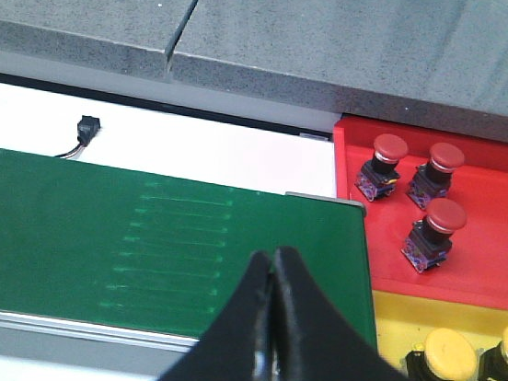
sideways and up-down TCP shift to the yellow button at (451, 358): Right: 12.6 centimetres, down: 17.6 centimetres.
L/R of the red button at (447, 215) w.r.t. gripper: Right.
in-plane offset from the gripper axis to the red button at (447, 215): Right: 16.2 centimetres, down: 12.7 centimetres.
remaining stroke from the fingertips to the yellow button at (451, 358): 16.0 centimetres.
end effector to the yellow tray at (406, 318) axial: 24.9 centimetres.
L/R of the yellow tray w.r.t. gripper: Right.
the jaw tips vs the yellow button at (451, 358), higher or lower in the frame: Higher.
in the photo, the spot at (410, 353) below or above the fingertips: Below.
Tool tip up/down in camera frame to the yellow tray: Down.
